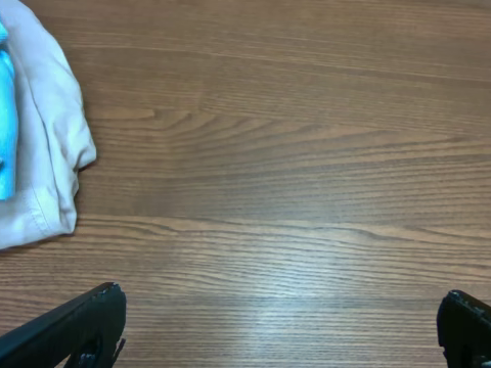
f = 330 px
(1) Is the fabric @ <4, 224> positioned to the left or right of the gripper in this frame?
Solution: left
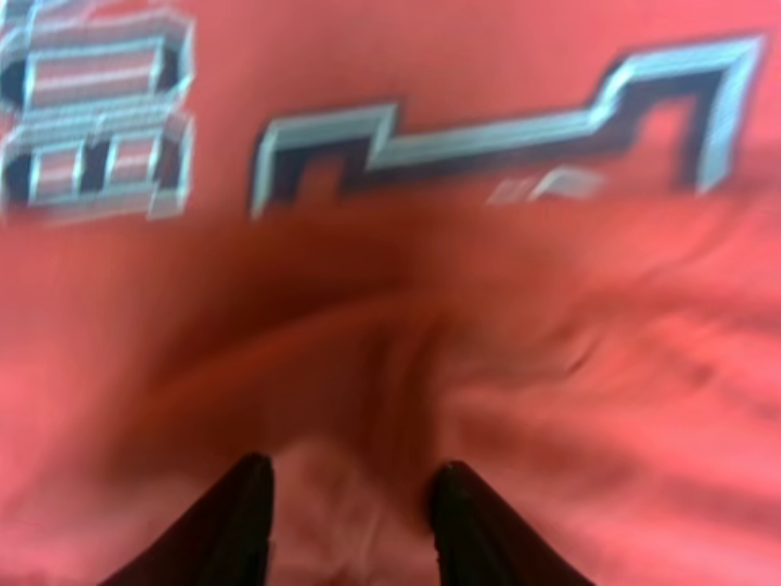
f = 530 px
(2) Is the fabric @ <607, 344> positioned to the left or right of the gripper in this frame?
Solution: right
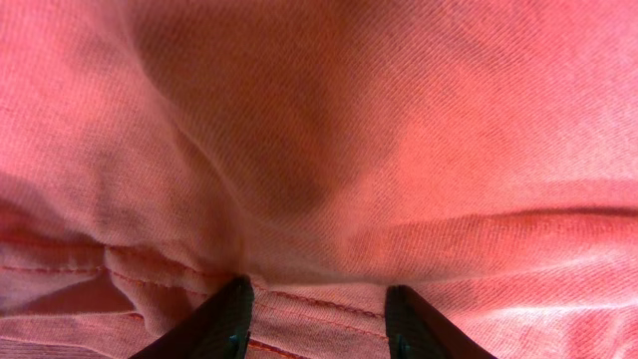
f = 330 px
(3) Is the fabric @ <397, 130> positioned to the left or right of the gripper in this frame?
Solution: right
